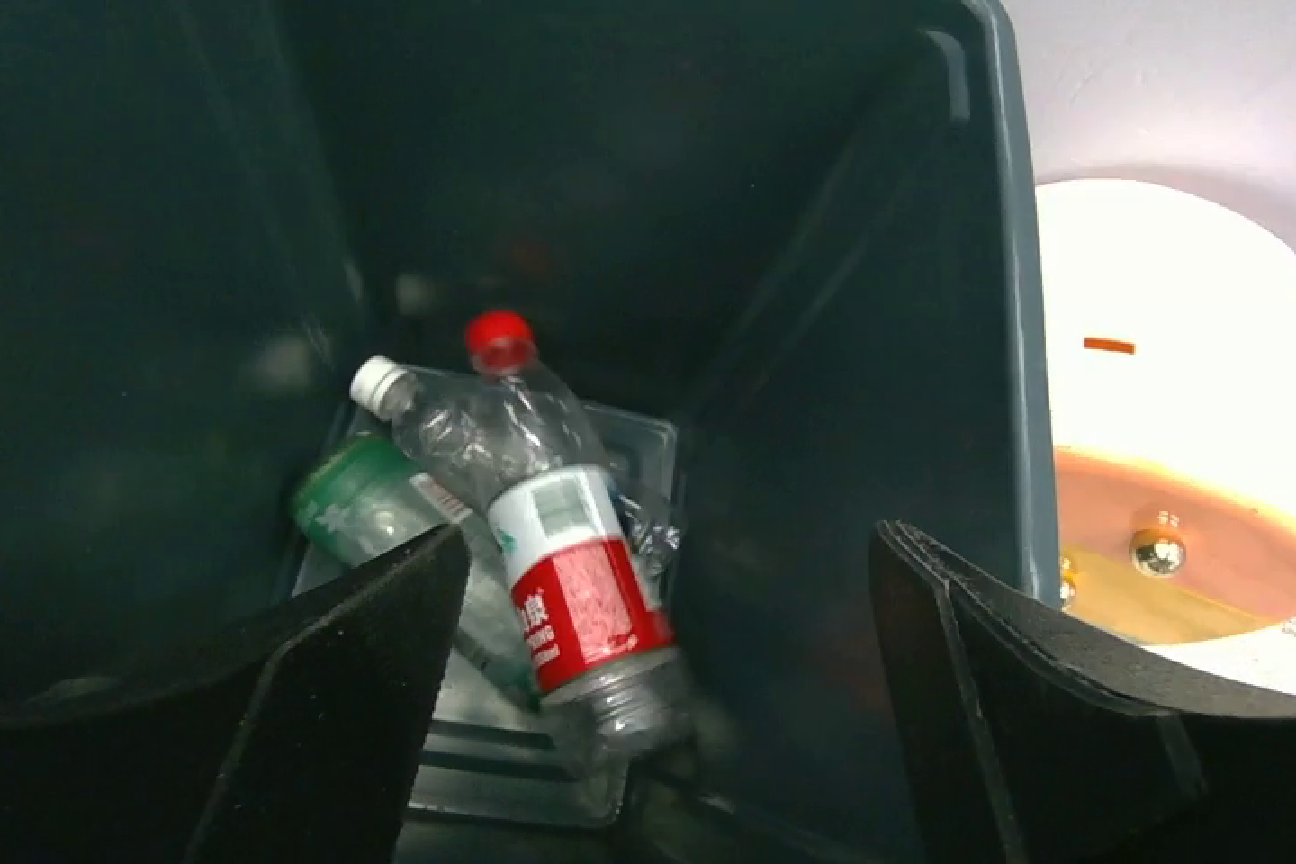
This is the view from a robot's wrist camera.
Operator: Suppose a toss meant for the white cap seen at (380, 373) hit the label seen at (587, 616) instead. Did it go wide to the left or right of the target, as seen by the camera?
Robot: right
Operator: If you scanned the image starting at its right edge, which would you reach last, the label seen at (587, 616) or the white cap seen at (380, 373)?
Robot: the white cap
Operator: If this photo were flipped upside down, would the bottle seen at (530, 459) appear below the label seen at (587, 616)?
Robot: yes
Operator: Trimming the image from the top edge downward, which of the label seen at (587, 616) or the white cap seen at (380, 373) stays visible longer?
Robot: the label
